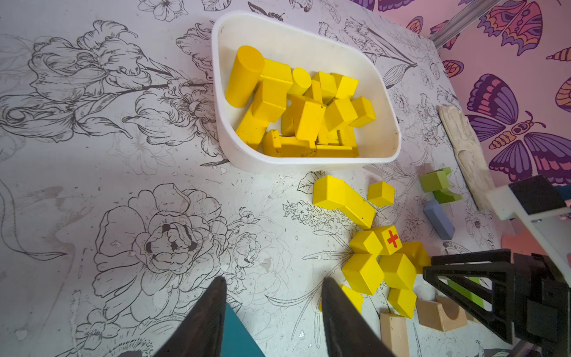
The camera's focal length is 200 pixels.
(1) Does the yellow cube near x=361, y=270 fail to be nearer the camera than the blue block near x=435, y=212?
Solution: no
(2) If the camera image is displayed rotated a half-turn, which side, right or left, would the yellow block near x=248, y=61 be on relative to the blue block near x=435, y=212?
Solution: right
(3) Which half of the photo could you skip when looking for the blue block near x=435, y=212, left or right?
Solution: left
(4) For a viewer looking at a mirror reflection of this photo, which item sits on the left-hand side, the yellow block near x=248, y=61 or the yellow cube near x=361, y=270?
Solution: the yellow cube
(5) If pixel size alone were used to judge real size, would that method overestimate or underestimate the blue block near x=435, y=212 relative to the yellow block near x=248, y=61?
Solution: underestimate
